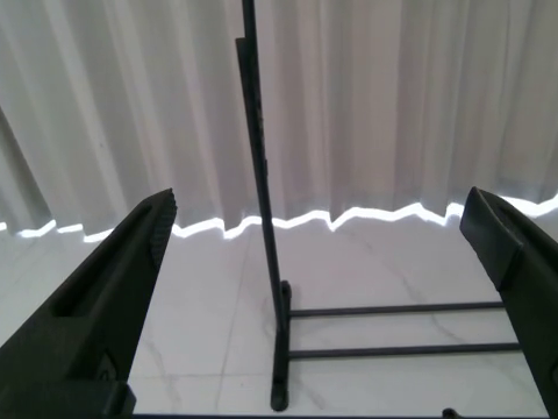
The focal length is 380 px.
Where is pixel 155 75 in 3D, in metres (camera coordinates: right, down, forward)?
(-0.428, -0.463, 1.301)

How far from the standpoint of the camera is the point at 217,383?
925 mm

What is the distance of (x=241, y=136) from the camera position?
140.6 cm

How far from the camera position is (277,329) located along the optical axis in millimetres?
995

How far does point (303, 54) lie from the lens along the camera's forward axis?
4.140ft

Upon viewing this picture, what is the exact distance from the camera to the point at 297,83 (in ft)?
4.330

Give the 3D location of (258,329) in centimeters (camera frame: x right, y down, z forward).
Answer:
(-5.9, 34.1, 106.0)

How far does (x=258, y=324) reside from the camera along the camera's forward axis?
108.1 cm

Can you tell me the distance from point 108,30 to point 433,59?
1.080m

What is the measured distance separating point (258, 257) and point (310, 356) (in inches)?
17.42

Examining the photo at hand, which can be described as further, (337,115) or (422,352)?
(337,115)

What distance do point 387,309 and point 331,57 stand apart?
2.731 feet

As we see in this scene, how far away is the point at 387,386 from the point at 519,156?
1.080 metres

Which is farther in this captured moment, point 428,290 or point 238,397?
point 428,290

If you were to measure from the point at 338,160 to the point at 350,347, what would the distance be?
74.7 cm

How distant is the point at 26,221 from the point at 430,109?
1.644 m

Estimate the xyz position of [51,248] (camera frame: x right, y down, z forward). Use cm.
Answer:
(-86.0, 14.8, 142.3)

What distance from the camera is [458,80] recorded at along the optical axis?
4.212ft

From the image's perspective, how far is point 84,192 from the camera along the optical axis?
153.8 centimetres

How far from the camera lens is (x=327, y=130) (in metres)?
1.405

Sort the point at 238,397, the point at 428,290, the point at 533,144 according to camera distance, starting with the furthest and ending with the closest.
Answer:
1. the point at 533,144
2. the point at 428,290
3. the point at 238,397

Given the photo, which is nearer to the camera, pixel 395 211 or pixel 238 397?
pixel 238 397

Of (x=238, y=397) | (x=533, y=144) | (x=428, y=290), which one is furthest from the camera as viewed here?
(x=533, y=144)
